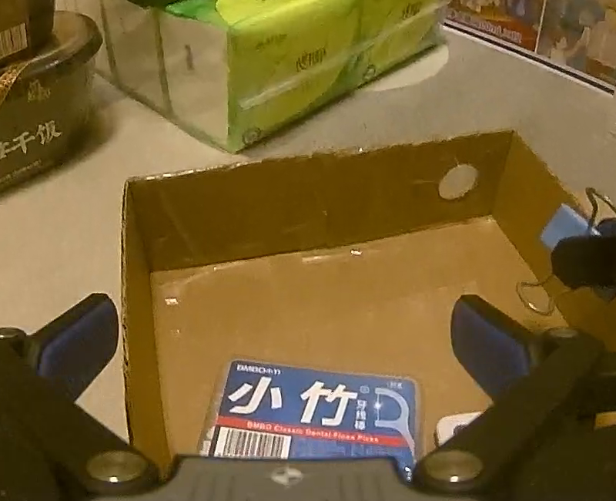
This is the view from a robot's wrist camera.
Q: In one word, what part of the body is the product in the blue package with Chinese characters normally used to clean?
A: Teeth
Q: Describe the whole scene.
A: A shallow, open cardboard box sits on a pale surface, holding a blue and white package of floss picks and a partly hidden white object. Behind it are a green package in clear wrap and a dark container with Chinese writing, while a black wire-handled clip is at the right. The dark fingers of a gripper reach in from the bottom corners.
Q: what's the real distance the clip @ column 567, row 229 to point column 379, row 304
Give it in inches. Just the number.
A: 4.4
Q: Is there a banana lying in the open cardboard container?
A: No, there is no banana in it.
